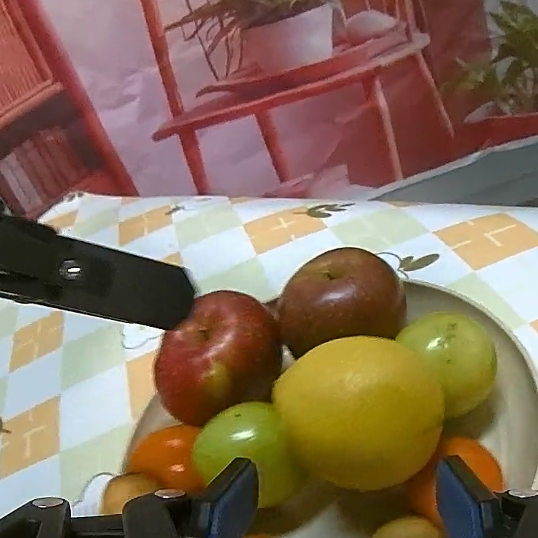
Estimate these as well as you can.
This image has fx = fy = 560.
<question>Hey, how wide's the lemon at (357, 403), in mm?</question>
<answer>Something like 57 mm.</answer>
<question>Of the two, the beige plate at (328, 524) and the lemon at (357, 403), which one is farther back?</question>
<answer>The beige plate is the farther one.</answer>
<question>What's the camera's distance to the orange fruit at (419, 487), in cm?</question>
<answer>20.5 cm, roughly.</answer>
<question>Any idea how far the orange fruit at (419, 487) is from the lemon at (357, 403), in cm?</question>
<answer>Roughly 4.6 cm in a straight line.</answer>
